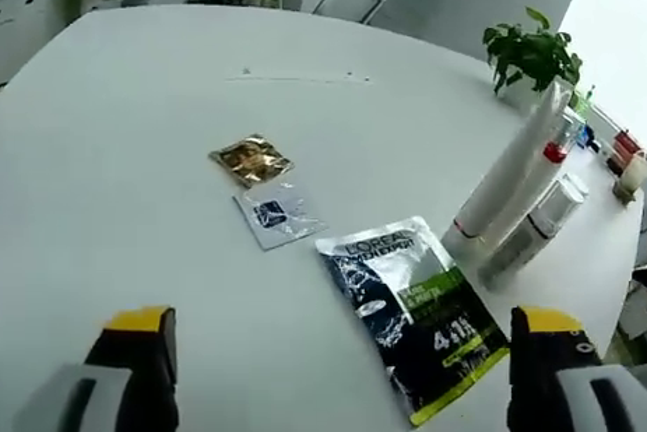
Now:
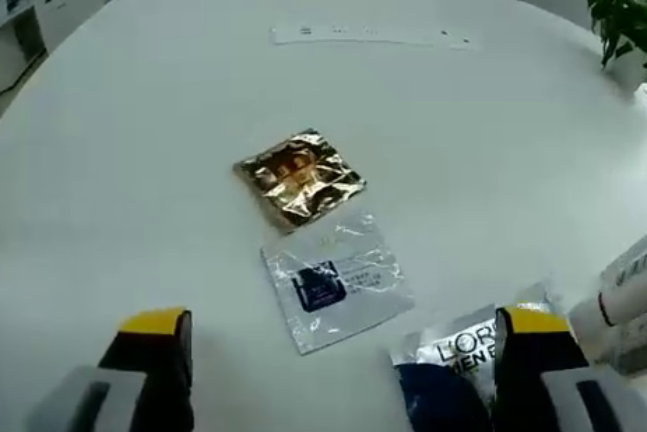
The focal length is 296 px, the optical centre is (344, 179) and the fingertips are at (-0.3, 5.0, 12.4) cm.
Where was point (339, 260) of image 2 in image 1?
[280, 202]
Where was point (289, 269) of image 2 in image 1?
[253, 205]
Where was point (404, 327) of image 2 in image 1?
[323, 237]
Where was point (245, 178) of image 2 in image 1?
[217, 160]
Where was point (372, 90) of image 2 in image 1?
[295, 113]
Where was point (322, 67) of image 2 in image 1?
[260, 97]
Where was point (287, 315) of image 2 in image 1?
[253, 229]
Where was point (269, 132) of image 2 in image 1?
[227, 134]
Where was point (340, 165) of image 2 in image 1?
[276, 155]
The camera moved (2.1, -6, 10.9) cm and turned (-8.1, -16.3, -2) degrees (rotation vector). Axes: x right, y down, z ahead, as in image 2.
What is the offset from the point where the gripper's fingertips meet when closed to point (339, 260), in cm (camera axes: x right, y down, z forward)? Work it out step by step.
Match in image 1: (280, 202)
Lens distortion: small
Without the rotation = (280, 202) rotated by (8.1, 16.3, 2) degrees = (365, 159)
Shift in y = 159 - 260 = -101 px
Pixels from centre = 159 - 179 = -20 px
Depth = (focal length * move down - pixels from centre * move ahead) / shift = (296 * (-6) - (-20) * 10.9) / (-101) = (-1776 - (-218)) / (-101) = -1558 / (-101) = 15.4 cm
Right of the camera = (x - centre x) * depth / focal length = (339 - 344) * 15.4 / 296 = -0.3 cm
Down from the camera = (y - centre y) * depth / focal length = (260 - 179) * 15.4 / 296 = 4.2 cm
Offset = (right, down, depth) - fingertips = (-0.3, 4.2, 15.4) - (-0.3, 5.0, 12.4) = (0.0, -0.8, 3.0) cm
Would the fingertips close on that exact spot? no
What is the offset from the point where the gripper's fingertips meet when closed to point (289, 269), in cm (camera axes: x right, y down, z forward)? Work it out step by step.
Match in image 1: (253, 205)
Lens distortion: small
Without the rotation = (253, 205) rotated by (8.1, 16.3, 2) degrees = (340, 161)
Shift in y = 161 - 269 = -108 px
Pixels from centre = 161 - 179 = -18 px
Depth = (focal length * move down - pixels from centre * move ahead) / shift = (296 * (-6) - (-18) * 10.9) / (-108) = (-1776 - (-196.2)) / (-108) = -1579.8 / (-108) = 14.6 cm
Right of the camera ≈ -2.8 cm
Down from the camera ≈ 4.6 cm
Offset = (right, down, depth) - fingertips = (-2.8, 4.6, 14.6) - (-0.3, 5.0, 12.4) = (-2.5, -0.4, 2.2) cm
Would the fingertips close on that exact spot? no
